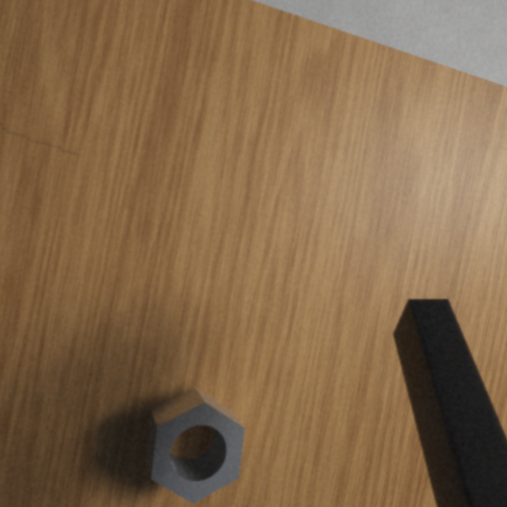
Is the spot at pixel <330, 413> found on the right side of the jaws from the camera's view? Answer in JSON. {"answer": true}
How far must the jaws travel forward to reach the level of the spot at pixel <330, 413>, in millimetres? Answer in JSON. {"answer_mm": 5}
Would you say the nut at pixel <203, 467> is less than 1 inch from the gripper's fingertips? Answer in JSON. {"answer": false}
